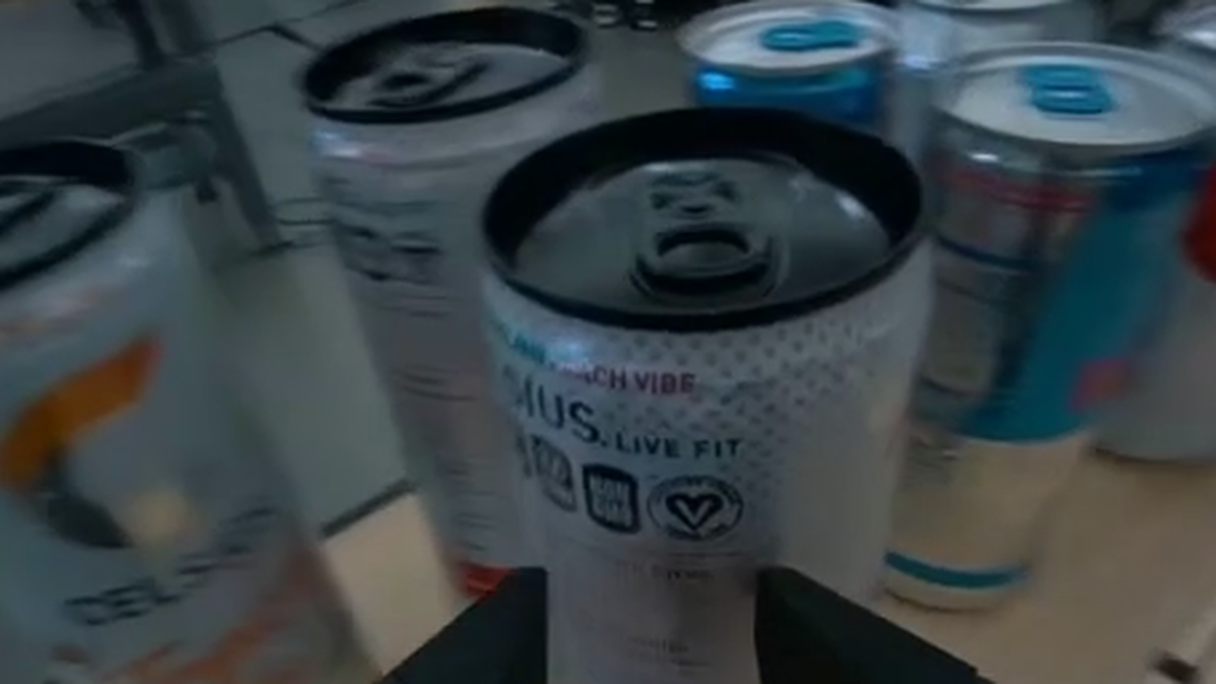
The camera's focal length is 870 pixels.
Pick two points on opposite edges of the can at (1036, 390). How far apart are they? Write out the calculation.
Physical span ~ 13.3 cm
Opposite edges: (1005, 593), (1089, 47)
Span in pixels = sqrt((1089 - 1005)**2 + (593 - 47)**2) = 552 px
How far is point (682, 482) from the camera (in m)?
0.100
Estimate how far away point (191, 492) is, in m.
0.139
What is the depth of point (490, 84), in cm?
14.7
